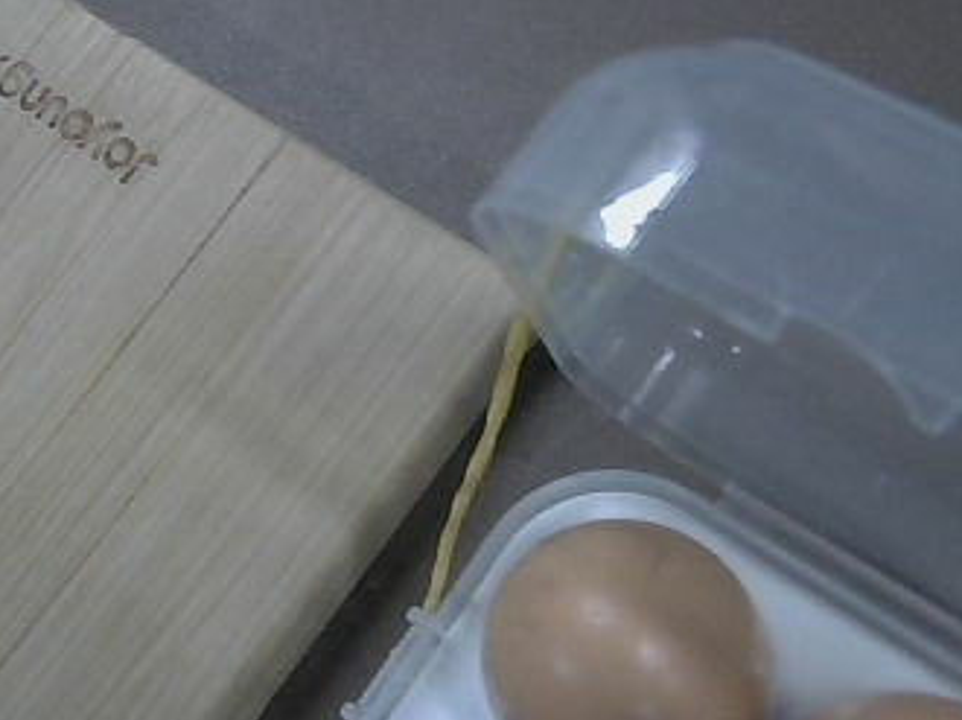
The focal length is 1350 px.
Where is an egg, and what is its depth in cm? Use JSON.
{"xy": [622, 631], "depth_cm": 19.2}
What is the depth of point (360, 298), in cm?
26.7
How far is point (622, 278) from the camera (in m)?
0.13
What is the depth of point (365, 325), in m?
0.27
